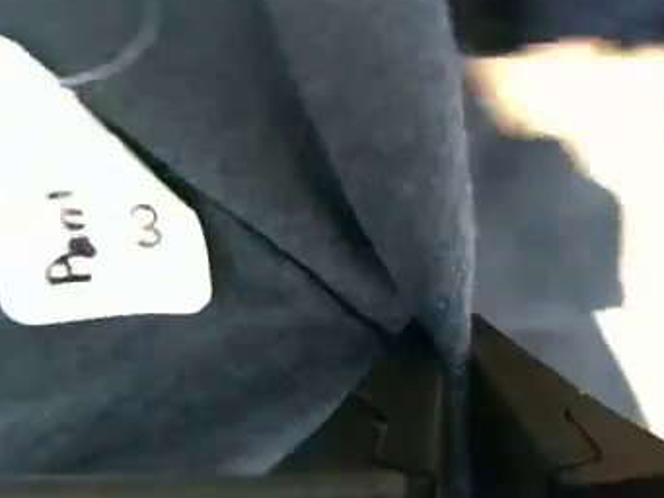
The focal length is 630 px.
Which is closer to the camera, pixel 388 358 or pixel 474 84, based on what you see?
pixel 388 358

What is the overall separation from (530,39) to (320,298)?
0.091 metres

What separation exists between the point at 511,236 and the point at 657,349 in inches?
2.90

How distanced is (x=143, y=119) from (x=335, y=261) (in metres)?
0.049

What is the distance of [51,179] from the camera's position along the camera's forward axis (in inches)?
5.16

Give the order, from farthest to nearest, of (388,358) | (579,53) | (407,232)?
(579,53)
(407,232)
(388,358)

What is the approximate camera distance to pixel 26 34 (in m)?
0.131

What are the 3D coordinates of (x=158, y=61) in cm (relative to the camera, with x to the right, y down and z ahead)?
(-3.5, -3.9, 13.5)

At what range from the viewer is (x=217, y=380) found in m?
0.133

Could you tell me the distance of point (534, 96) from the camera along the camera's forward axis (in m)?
0.170

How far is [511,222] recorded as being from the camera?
0.171 meters

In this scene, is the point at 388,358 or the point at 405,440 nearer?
the point at 405,440

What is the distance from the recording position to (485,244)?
0.168 metres

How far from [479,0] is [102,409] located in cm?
13.0

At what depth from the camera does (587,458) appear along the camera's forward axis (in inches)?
2.32

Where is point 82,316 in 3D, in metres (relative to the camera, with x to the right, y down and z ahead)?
(-0.050, 0.013, 0.134)

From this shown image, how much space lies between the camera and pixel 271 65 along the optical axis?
13.1cm
